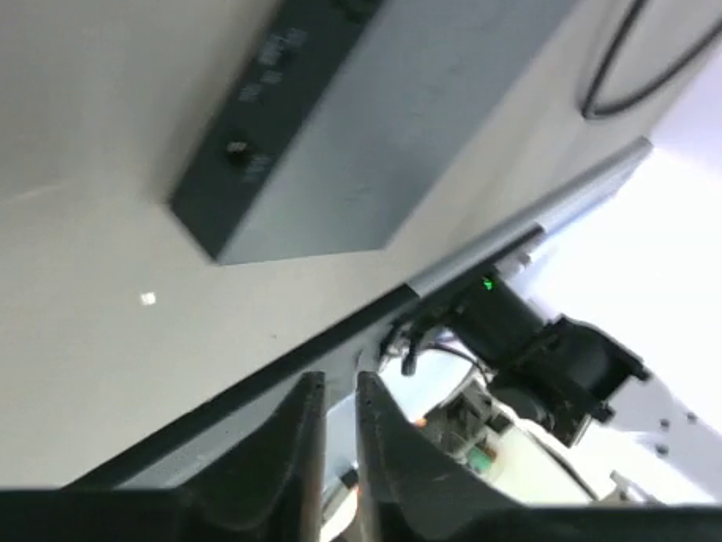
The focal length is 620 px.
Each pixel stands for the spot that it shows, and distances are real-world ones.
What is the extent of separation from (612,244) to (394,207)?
24.95 inches

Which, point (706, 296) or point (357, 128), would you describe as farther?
point (706, 296)

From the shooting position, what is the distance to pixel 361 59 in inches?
5.71

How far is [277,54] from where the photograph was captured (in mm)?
151

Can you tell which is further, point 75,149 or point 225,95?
point 225,95

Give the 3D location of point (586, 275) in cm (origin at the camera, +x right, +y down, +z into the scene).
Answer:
(30.0, 0.7, 83.4)

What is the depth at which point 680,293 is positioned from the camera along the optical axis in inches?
29.76

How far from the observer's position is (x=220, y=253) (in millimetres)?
166

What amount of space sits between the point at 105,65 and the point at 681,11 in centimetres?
38.7

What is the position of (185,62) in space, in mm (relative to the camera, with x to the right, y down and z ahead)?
(-41, -48, 143)

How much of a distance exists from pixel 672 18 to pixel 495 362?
264mm

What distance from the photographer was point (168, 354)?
0.246 meters

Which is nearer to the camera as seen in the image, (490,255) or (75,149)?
(75,149)

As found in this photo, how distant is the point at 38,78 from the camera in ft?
0.391

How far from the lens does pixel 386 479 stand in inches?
3.19

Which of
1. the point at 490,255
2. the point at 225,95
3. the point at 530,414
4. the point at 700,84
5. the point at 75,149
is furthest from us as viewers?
the point at 700,84

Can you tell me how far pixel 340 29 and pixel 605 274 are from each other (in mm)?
747

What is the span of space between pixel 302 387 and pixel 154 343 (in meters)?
0.125

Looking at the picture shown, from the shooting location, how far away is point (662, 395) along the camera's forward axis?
46.2 cm

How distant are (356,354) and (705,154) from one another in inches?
17.82

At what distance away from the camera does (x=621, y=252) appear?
2.563 feet

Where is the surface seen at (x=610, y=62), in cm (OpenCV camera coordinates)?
(13.5, -11.3, 34.5)

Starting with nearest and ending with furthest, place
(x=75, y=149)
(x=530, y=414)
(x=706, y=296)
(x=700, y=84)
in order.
(x=75, y=149) < (x=530, y=414) < (x=700, y=84) < (x=706, y=296)
